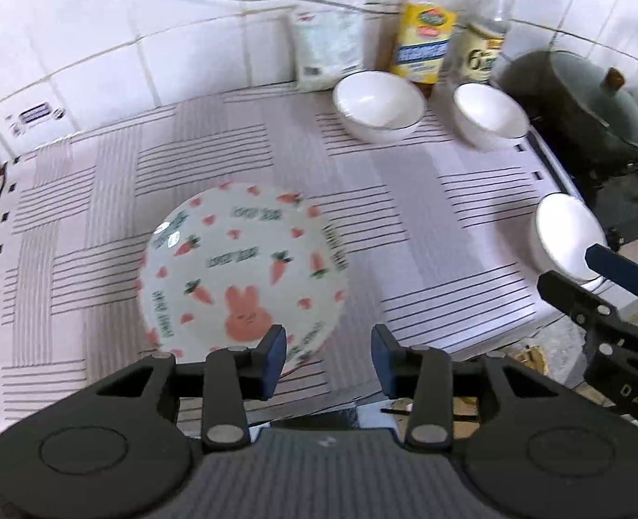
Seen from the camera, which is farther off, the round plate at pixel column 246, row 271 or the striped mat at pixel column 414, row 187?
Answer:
The striped mat.
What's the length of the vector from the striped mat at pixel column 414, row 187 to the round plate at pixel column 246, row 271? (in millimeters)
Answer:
Approximately 230mm.
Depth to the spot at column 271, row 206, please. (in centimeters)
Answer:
Approximately 35.2cm.
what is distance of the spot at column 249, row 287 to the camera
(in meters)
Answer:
Approximately 0.329m.
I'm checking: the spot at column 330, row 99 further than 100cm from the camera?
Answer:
No.
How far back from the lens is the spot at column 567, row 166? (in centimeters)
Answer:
Approximately 49.9cm.
